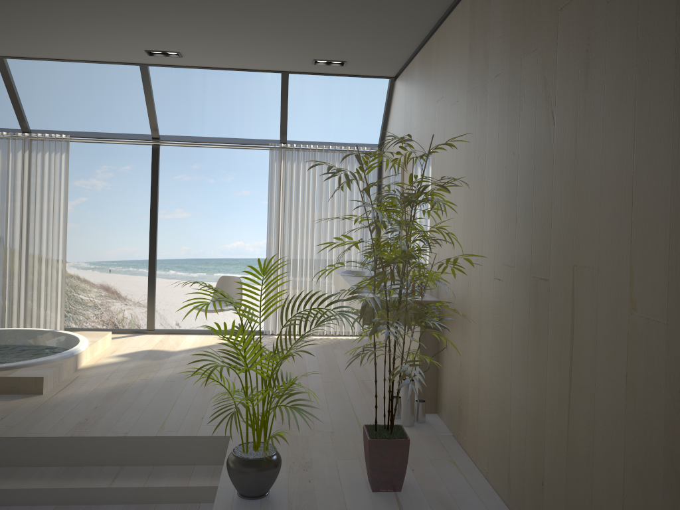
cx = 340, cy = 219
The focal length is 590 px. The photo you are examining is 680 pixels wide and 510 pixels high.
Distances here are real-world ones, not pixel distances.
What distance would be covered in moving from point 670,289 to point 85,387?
406 centimetres

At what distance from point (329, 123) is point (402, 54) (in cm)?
1165

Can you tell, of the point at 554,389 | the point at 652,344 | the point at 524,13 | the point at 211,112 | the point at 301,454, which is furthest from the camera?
the point at 211,112

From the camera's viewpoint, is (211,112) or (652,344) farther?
(211,112)

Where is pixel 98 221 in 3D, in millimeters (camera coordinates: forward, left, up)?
(15509, 6369, -46)

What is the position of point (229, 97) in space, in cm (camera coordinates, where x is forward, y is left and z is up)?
(1655, 311, 343)

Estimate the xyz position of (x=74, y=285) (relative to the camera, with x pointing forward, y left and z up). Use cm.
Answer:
(1523, 687, -171)

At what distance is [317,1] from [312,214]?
2.89 metres

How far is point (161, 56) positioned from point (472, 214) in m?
3.45

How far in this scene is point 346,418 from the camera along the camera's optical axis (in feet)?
12.7

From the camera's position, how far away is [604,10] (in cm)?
202

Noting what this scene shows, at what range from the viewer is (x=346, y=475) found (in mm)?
3015

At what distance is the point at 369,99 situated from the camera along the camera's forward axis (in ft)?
54.3

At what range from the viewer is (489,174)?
10.2ft

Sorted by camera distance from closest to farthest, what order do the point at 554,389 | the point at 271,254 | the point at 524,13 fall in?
the point at 554,389 < the point at 524,13 < the point at 271,254

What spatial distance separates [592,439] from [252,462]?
4.81 ft

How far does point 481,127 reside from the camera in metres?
3.26

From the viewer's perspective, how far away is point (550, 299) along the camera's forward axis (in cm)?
236

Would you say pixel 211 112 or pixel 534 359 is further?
pixel 211 112

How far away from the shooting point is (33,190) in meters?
6.17

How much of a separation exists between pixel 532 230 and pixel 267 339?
4.22m

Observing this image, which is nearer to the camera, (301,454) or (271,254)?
(301,454)

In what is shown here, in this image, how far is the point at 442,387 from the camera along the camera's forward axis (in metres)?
3.89
